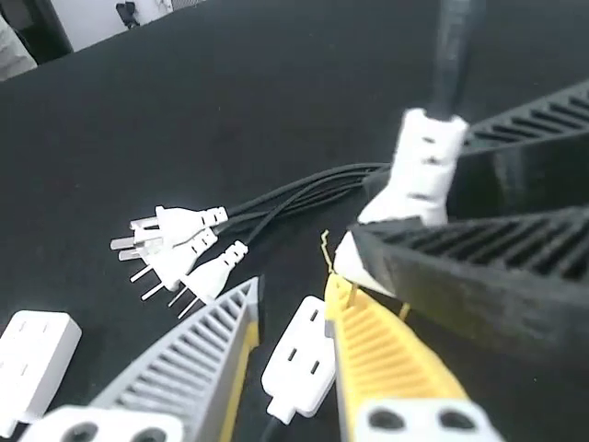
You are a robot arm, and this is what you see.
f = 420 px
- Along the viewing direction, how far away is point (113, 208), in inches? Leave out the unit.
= 11
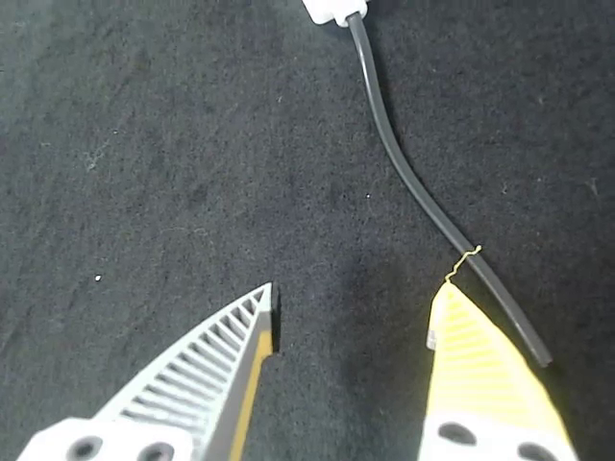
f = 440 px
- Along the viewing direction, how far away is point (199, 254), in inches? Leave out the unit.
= 7
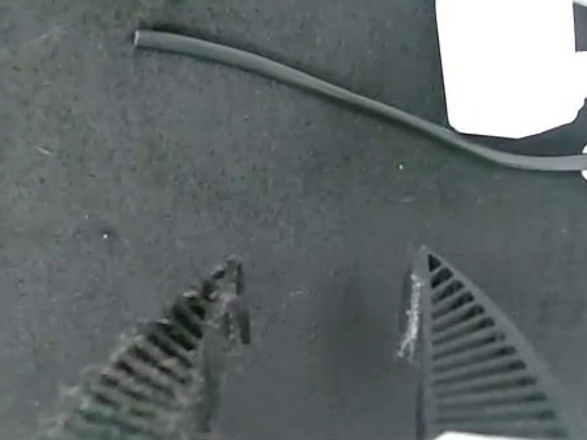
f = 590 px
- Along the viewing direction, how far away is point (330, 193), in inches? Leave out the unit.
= 7
